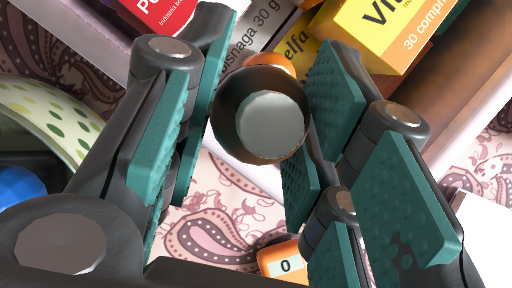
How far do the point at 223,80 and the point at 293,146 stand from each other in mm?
43

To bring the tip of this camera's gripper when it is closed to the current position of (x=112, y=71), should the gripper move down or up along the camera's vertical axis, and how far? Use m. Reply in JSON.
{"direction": "up", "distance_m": 0.023}

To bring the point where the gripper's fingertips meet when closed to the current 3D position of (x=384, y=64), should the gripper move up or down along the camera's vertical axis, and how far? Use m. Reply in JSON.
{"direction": "up", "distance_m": 0.033}

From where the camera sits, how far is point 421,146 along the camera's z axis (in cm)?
9.0

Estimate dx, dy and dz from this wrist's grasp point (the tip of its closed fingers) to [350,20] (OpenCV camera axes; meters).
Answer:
(0.048, -0.053, 0.071)

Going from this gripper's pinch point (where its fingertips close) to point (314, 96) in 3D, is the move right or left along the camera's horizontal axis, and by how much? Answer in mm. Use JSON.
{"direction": "right", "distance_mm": 18}

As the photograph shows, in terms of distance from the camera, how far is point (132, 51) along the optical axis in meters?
0.081

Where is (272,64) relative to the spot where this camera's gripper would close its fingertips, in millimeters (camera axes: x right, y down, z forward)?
(8, -30, 71)

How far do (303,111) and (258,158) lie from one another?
0.064 feet

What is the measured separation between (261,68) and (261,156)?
0.030 meters

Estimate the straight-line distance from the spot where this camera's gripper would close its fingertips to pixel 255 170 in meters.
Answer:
0.074

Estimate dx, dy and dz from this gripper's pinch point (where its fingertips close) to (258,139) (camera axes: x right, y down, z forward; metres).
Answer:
(0.000, 0.010, -0.031)

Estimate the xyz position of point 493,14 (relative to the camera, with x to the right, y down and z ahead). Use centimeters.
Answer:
(16.1, -8.8, 25.9)

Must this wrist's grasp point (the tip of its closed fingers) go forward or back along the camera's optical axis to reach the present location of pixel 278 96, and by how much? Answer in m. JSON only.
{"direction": "back", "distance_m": 0.032}

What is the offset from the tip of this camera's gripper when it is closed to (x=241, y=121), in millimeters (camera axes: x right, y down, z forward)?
(-5, 5, -32)

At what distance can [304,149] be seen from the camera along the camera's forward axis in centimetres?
12.7

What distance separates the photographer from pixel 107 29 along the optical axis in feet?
0.798

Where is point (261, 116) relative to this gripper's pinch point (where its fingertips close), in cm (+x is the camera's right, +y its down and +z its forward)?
(0.0, 0.4, -3.2)

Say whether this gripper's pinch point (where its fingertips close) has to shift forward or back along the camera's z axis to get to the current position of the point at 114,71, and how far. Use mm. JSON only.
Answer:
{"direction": "forward", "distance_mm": 53}

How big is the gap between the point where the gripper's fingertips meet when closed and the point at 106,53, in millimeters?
93
